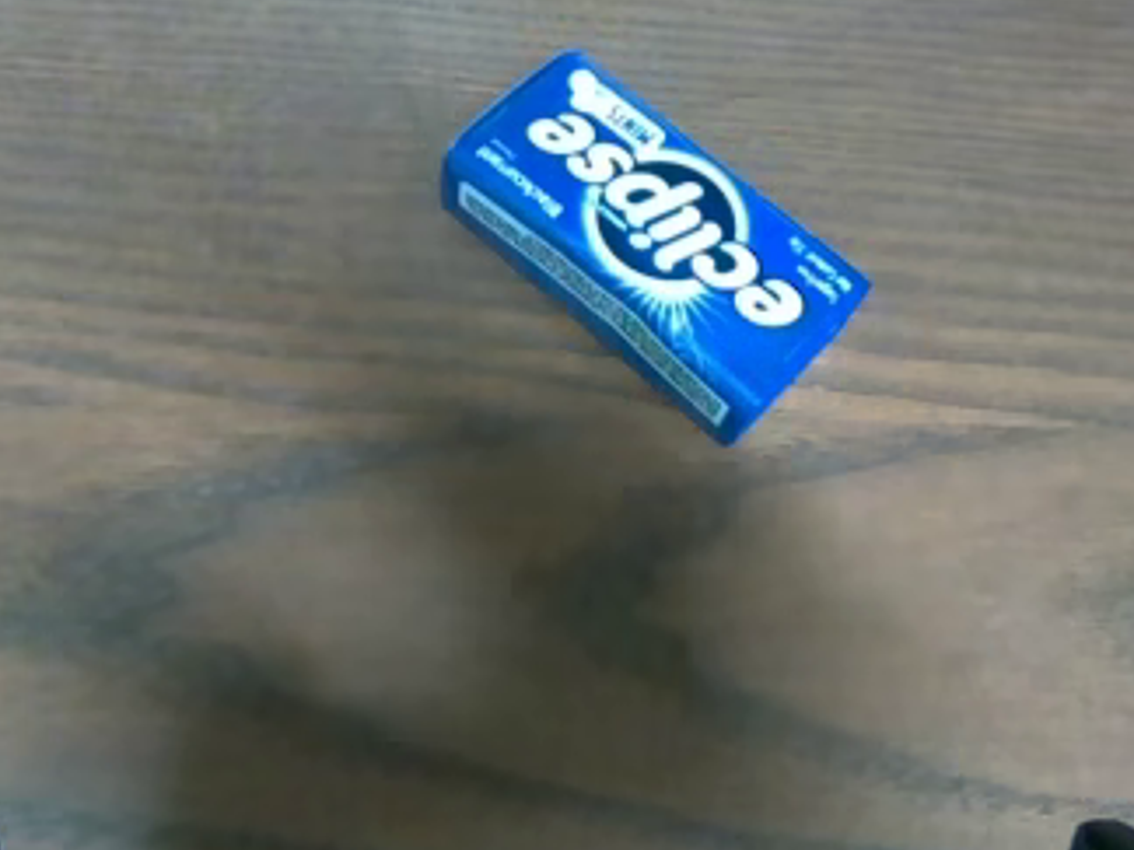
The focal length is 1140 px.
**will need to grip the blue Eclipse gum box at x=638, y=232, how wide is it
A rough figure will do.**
~4 cm

